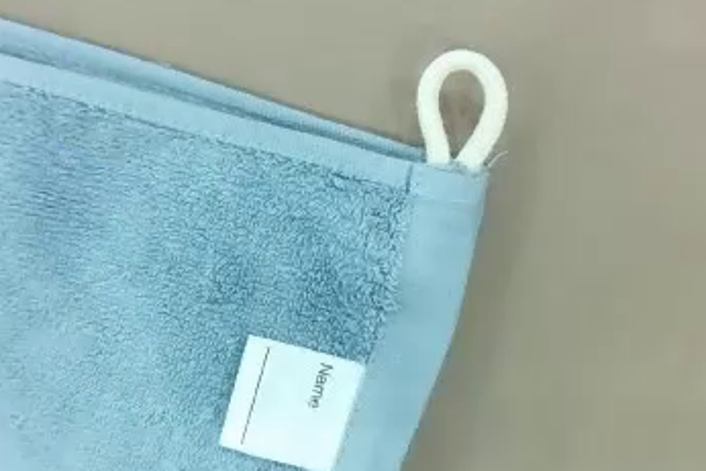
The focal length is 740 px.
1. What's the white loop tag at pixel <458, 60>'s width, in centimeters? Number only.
2.4
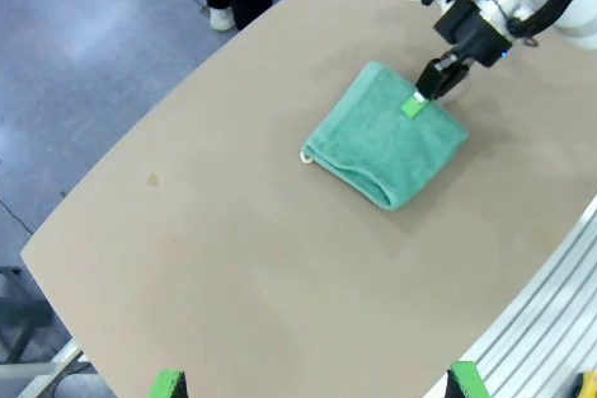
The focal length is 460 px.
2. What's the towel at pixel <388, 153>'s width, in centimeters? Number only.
17.1
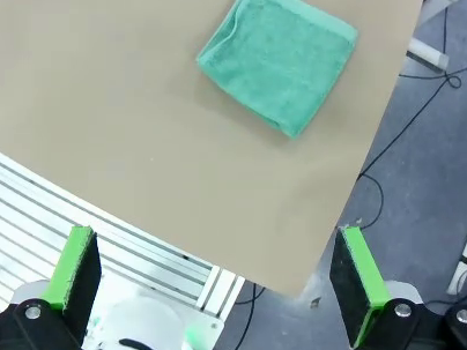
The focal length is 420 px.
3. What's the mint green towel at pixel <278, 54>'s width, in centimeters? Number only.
17.2
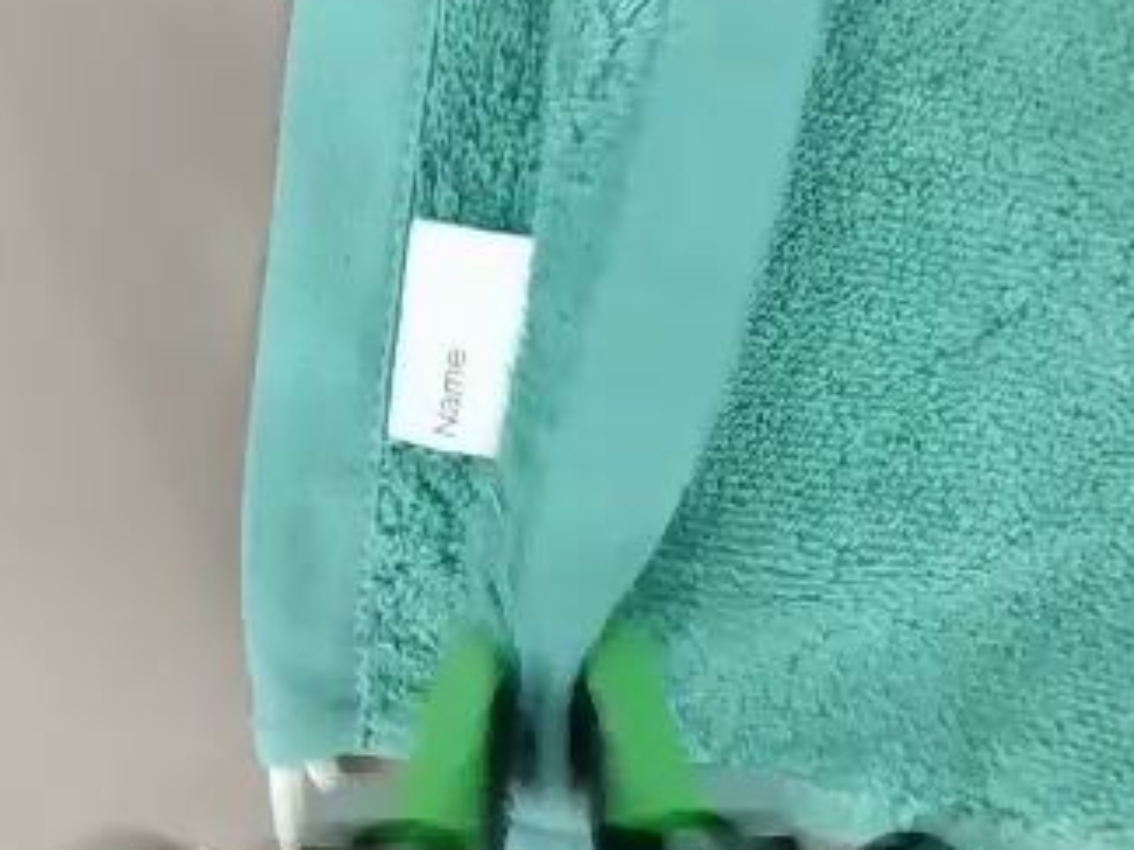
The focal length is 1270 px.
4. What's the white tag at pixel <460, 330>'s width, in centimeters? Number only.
1.7
